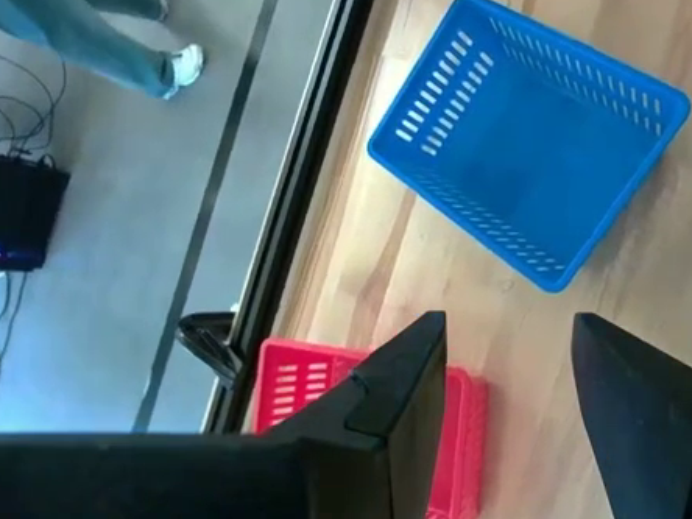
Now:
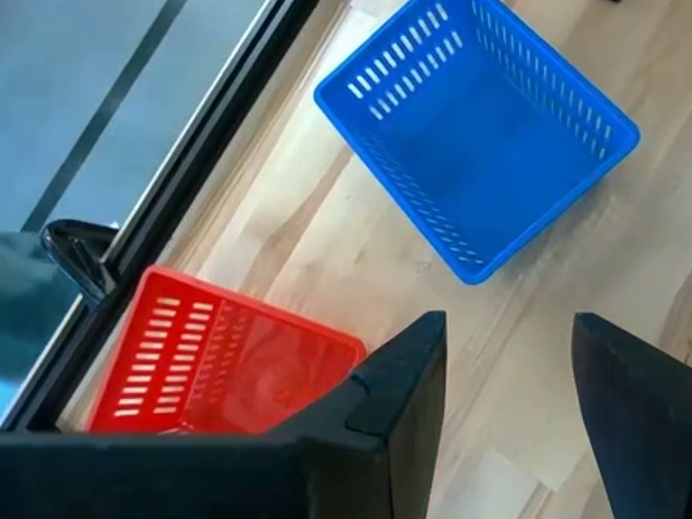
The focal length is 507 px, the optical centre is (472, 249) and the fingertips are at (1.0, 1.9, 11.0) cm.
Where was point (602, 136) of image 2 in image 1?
[653, 112]
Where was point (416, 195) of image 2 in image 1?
[483, 218]
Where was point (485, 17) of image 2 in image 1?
[507, 31]
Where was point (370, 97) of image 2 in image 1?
[419, 137]
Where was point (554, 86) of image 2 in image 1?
[591, 77]
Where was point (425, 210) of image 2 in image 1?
[494, 231]
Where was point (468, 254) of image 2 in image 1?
[546, 263]
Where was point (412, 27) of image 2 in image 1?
[441, 60]
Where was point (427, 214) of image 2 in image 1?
[498, 233]
